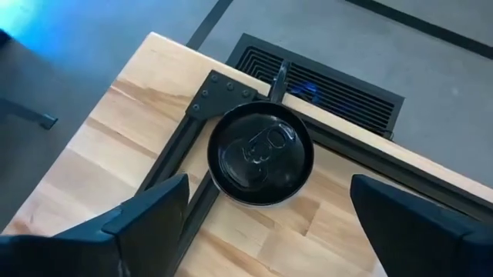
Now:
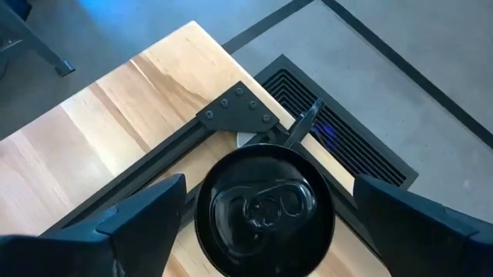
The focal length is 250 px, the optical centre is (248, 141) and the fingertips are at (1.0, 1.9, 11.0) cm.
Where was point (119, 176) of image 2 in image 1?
[141, 186]
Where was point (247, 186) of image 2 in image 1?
[241, 139]
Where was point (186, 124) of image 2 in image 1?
[180, 123]
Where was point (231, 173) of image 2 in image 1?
[227, 133]
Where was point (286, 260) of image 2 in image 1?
[287, 178]
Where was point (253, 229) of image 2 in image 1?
[256, 166]
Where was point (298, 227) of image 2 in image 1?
[287, 153]
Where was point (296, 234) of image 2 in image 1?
[287, 158]
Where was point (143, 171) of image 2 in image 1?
[160, 174]
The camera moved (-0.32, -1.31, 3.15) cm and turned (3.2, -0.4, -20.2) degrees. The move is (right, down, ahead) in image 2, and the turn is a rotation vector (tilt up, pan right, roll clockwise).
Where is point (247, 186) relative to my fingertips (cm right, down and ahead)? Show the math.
In image 1: (241, 139)
Lens distortion: small
Without the rotation = (241, 139) rotated by (-3.2, 0.4, 20.2) degrees = (241, 151)
Shift in y = 151 - 186 = -35 px
Pixels from centre = 151 - 141 = 10 px
Depth = (focal length * move down - pixels from centre * move ahead) / shift = (250 * (-1.31) - 10 * 3.15) / (-35) = (-327.5 - 31.5) / (-35) = -359 / (-35) = 10.3 cm
Right of the camera = (x - centre x) * depth / focal length = (247 - 248) * 10.3 / 250 = 0.0 cm
Down from the camera = (y - centre y) * depth / focal length = (186 - 141) * 10.3 / 250 = 1.9 cm
From the fingertips = (right, down, depth) - fingertips = (0.0, 1.9, 10.3) - (1.0, 1.9, 11.0) = (-1.0, 0.0, -0.7) cm
If I closed now, would that point be between the fingertips? yes
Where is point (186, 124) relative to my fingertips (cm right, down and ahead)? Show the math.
In image 1: (180, 123)
Lens distortion: small
Without the rotation = (180, 123) rotated by (-3.2, 0.4, 20.2) degrees = (190, 115)
Shift in y = 115 - 124 = -9 px, too small to triangulate
Depth: about 25.1 cm
Right of the camera = (x - centre x) * depth / focal length = (186 - 248) * 25.1 / 250 = -6.2 cm
Down from the camera = (y - centre y) * depth / focal length = (124 - 141) * 25.1 / 250 = -1.7 cm
From the fingertips = (right, down, depth) - fingertips = (-6.2, -1.7, 25.1) - (1.0, 1.9, 11.0) = (-7.2, -3.6, 14.1) cm
If I closed now, would that point be between the fingertips? no
